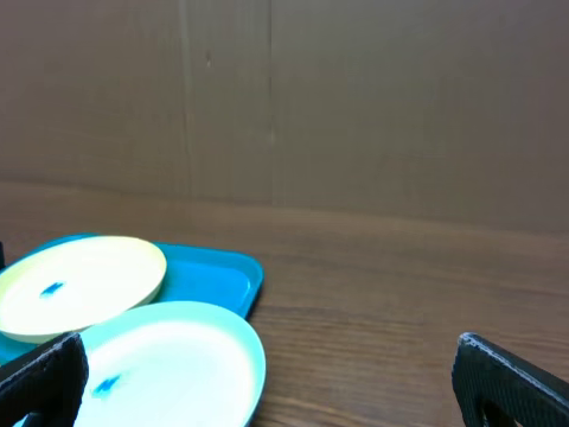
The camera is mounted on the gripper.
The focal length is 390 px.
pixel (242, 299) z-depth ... 41.6 cm
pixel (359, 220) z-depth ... 61.1 cm
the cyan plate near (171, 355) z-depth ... 33.6 cm
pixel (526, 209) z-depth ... 56.9 cm
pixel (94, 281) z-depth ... 43.9 cm
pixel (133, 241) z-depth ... 49.3 cm
